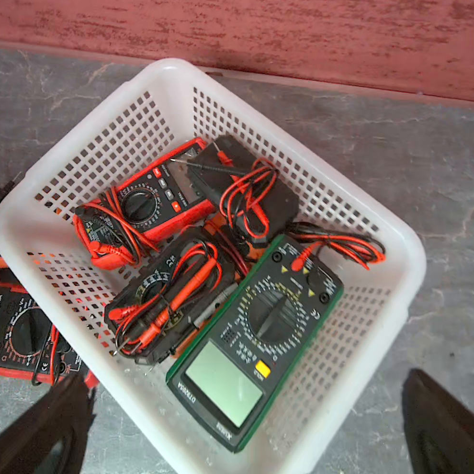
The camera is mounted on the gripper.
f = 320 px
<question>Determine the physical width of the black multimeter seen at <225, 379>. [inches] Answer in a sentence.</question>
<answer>The real-world width of the black multimeter seen at <225, 379> is close to 3.1 inches.</answer>
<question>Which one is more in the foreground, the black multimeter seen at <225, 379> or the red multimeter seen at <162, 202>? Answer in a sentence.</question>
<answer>From the camera's viewpoint, the closer of the black multimeter seen at <225, 379> and the red multimeter seen at <162, 202> is the black multimeter.</answer>
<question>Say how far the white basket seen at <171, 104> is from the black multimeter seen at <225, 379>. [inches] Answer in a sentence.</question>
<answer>From the white basket seen at <171, 104> to the black multimeter seen at <225, 379> it is 11.5 inches.</answer>
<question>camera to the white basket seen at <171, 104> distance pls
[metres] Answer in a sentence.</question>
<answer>The white basket seen at <171, 104> sits 0.397 metres from the camera.</answer>
